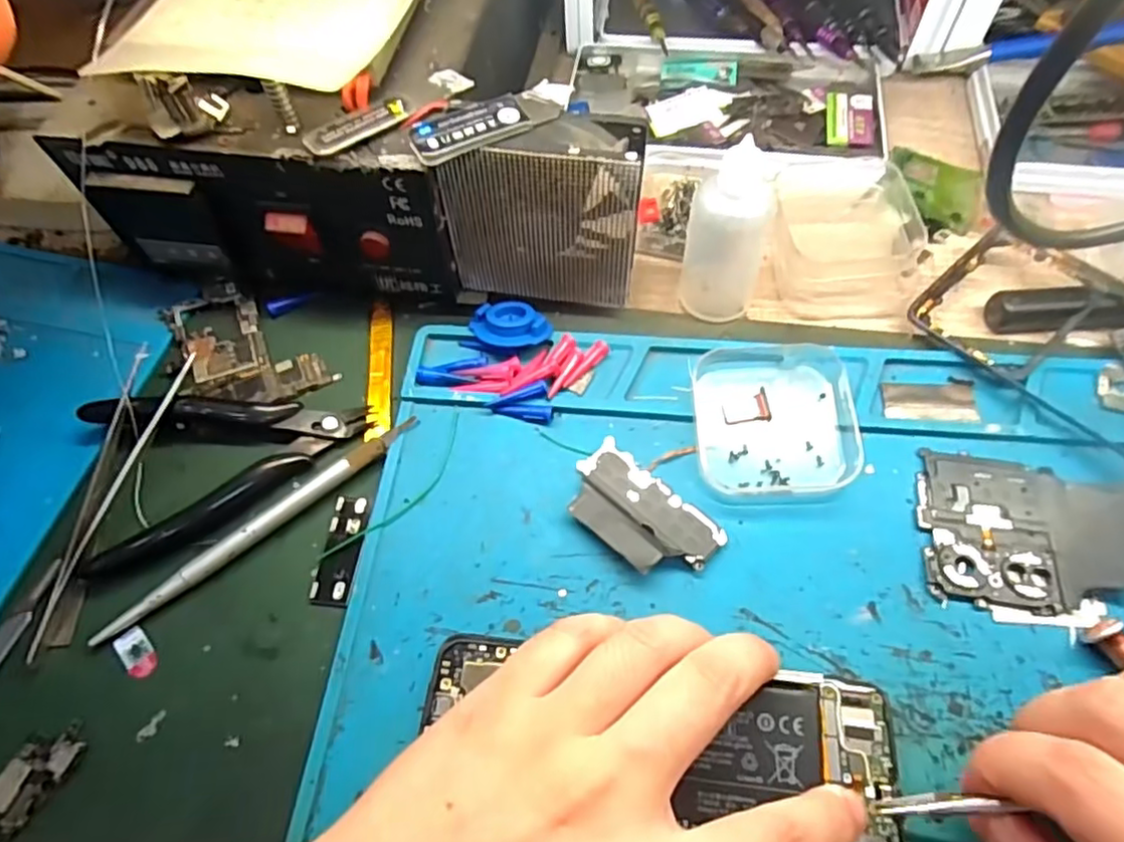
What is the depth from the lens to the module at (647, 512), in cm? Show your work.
Opposite edges: (576, 463), (702, 567)
Physical size parallel to the image plane ≈ 6.4 cm
Apparent size = √((702 − 576)² + (567 − 463)²) = 163 px
Focal length ≈ 650 px
Depth = focal length × physical size ÷ apparent size = 650 × 6.4 ÷ 163 = 25.5 cm
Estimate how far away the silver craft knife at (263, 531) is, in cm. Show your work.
Opposite edges: (87, 645), (414, 418)
Physical size parallel to the image plane ≈ 16.1 cm
Apparent size = √((414 − 87)² + (645 − 418)²) = 398 px
Depth = focal length × physical size ÷ apparent size = 650 × 16.1 ÷ 398 = 26.3 cm
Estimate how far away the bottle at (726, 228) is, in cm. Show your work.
Opposite edges: (751, 134), (704, 321)
Physical size parallel to the image plane ≈ 8.4 cm
Apparent size = √((751 − 704)² + (321 − 134)²) = 193 px
Depth = focal length × physical size ÷ apparent size = 650 × 8.4 ÷ 193 = 28.3 cm
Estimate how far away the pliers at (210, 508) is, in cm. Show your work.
Opposite edges: (89, 579), (307, 452)
Physical size parallel to the image plane ≈ 10.4 cm
Apparent size = √((307 − 89)² + (579 − 452)²) = 252 px
Depth = focal length × physical size ÷ apparent size = 650 × 10.4 ÷ 252 = 26.8 cm
